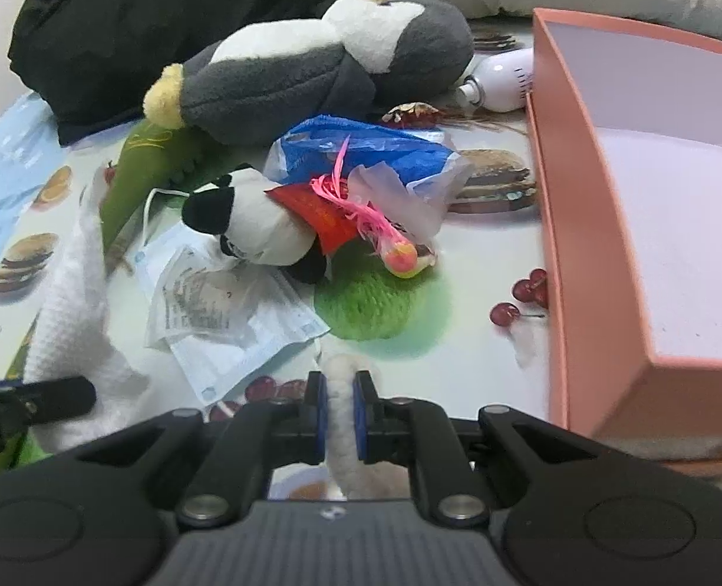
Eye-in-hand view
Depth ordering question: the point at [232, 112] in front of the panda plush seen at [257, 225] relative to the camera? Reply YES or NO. NO.
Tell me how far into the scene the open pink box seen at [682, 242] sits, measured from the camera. 0.27 m.
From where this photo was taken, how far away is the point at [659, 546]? 0.04 m.
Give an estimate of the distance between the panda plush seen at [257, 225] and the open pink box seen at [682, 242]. 0.31 m.
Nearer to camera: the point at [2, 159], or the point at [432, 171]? The point at [432, 171].
